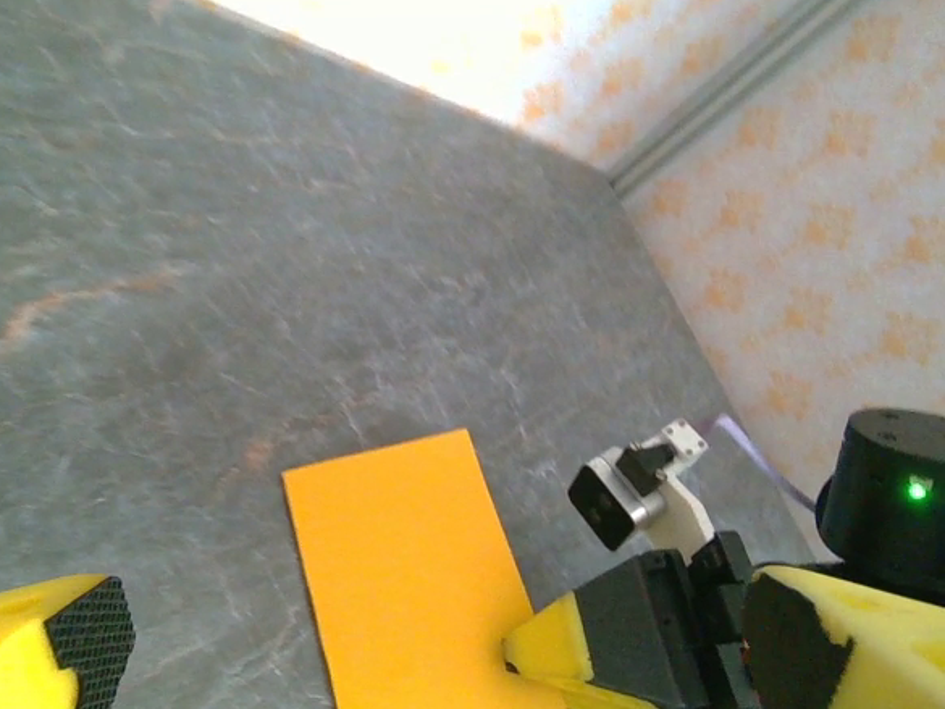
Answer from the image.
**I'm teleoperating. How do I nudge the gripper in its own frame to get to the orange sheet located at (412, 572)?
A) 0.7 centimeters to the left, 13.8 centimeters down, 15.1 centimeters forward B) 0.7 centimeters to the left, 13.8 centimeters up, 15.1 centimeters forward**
A) 0.7 centimeters to the left, 13.8 centimeters down, 15.1 centimeters forward

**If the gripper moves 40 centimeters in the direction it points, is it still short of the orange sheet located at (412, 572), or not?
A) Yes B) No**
B) No

